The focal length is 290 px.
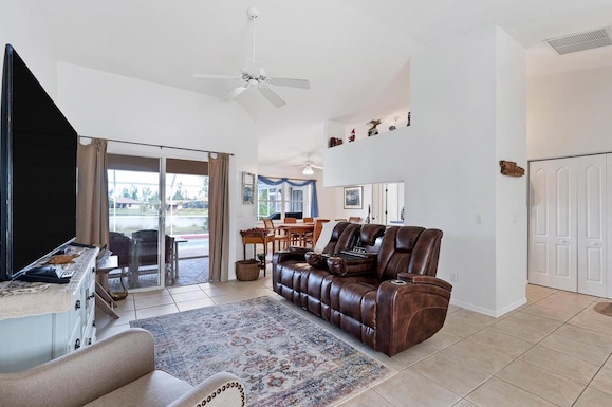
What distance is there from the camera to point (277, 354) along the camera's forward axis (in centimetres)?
247

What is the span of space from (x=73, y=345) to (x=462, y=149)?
4.04 meters

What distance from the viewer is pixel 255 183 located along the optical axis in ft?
18.3

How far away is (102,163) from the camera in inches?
160

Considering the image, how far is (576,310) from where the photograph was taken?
3.42 m

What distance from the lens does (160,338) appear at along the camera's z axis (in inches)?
111

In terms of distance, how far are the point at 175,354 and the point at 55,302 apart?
5.04 feet

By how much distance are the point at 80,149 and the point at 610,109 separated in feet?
23.6

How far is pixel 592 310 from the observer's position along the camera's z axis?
3428mm

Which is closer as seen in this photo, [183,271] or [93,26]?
[93,26]

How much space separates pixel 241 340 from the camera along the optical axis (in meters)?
2.74

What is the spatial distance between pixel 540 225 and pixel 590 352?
2.65 metres

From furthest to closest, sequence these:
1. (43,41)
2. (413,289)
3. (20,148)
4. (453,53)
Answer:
(453,53) → (43,41) → (413,289) → (20,148)

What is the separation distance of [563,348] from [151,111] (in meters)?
5.66

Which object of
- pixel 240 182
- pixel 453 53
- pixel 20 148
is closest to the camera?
pixel 20 148

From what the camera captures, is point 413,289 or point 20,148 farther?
point 413,289

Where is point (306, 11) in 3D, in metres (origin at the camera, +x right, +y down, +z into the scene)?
(0.01, -2.20, 3.36)

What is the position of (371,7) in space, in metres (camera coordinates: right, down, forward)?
(0.77, -2.29, 3.40)

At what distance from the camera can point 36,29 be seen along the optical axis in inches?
114

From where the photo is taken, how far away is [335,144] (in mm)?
6097

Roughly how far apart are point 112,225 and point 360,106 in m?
4.57

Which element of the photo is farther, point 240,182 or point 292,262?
point 240,182

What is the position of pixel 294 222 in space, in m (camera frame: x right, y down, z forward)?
(-0.34, 0.59, 8.95)
